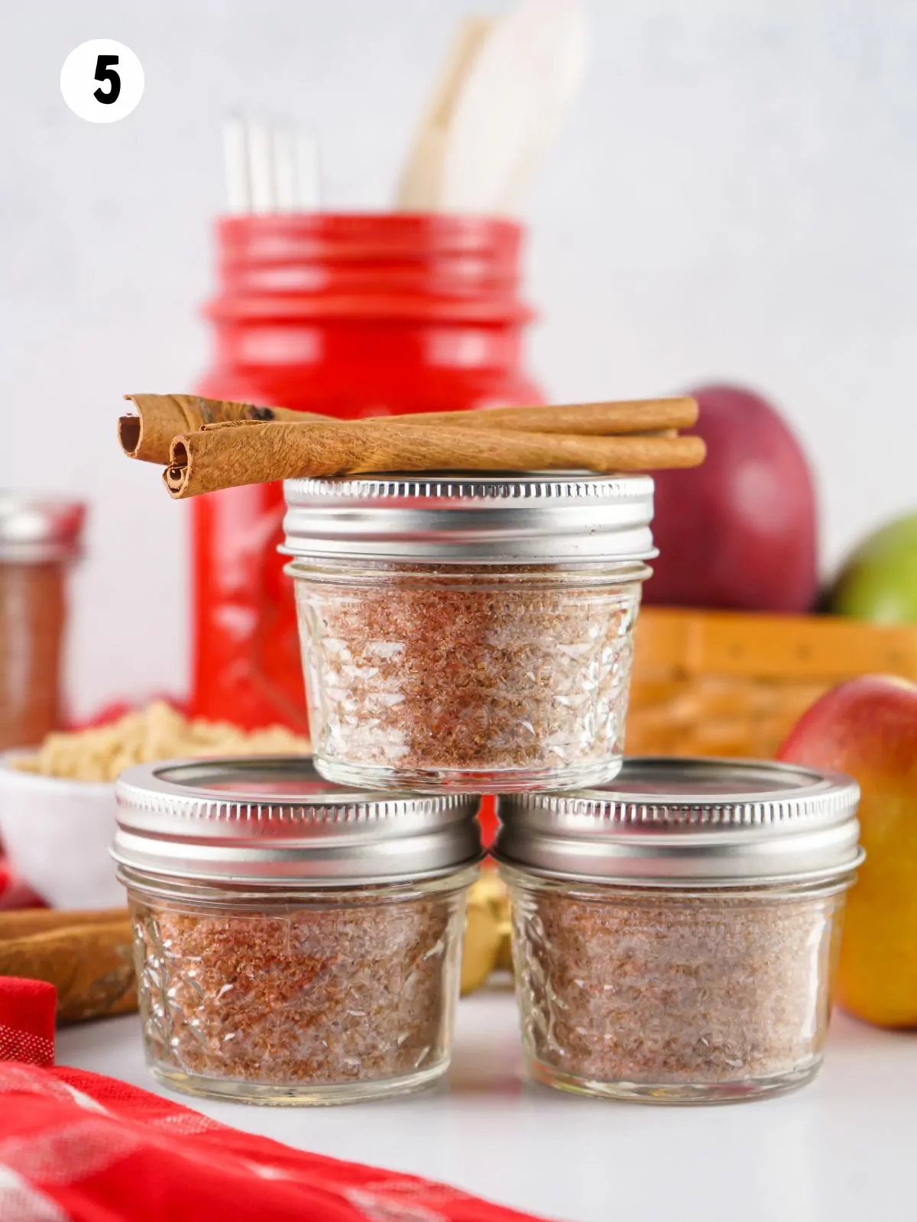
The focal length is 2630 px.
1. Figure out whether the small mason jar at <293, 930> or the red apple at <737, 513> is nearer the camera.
the small mason jar
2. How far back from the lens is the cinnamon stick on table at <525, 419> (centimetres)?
56 cm
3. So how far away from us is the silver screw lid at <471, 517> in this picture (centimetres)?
52 cm
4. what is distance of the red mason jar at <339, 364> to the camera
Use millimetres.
694 mm
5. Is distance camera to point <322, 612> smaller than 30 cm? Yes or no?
no
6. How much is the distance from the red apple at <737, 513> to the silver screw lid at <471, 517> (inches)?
9 in
